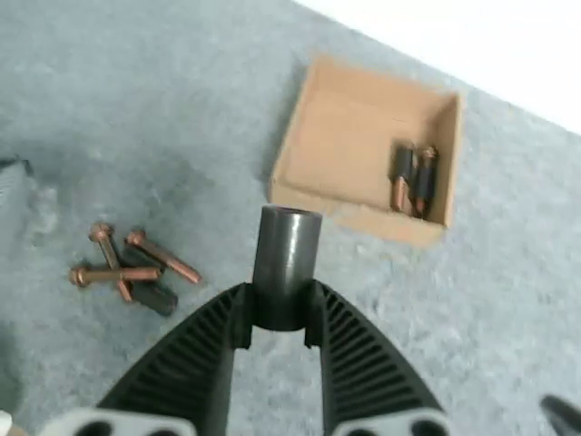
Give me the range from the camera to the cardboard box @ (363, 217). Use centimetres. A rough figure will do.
35 cm

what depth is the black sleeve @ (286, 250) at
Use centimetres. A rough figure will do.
12 cm

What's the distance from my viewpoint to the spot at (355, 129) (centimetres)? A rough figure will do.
42 cm

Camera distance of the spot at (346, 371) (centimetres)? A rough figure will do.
9 cm

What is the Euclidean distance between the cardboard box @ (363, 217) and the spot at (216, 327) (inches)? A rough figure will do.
10 in

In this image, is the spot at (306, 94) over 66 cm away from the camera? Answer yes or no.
No

